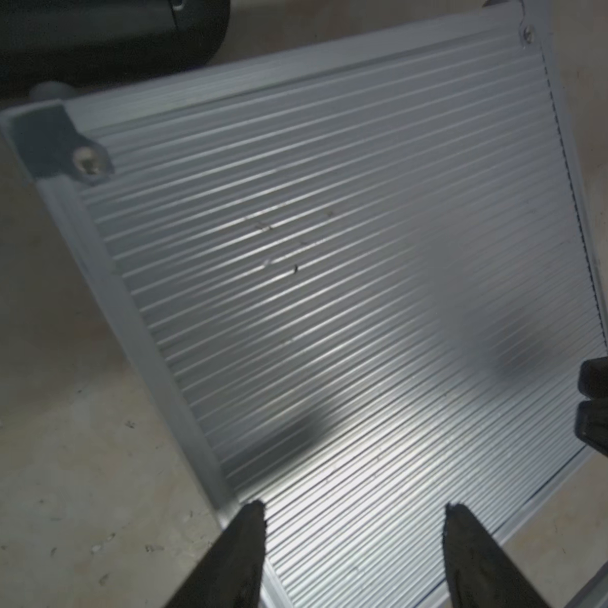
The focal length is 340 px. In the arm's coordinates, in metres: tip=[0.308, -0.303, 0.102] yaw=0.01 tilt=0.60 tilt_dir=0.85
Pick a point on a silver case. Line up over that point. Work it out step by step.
Silver case: at (321, 263)
Spot straight below the gripper: (316, 475)
Gap right in the image: about 0.002 m
Gap up in the image: about 0.066 m
Image right, in the arm's axes = (cos(yaw), sin(yaw)) = (cos(0.01), sin(0.01)) = (1.000, 0.010)
Image up, in the arm's axes = (-sin(yaw), cos(yaw)) = (-0.010, 1.000)
Move = gap right * image right + gap up * image up = 0.002 * (1.000, 0.010) + 0.066 * (-0.010, 1.000) = (0.001, 0.066) m
New position = tip + move = (0.308, -0.303) + (0.001, 0.066) = (0.309, -0.237) m
Distance to move = sqrt(0.001^2 + 0.066^2) = 0.066 m
Lined up before moving (within 0.02 m)? 0.066 >= 0.02, so no
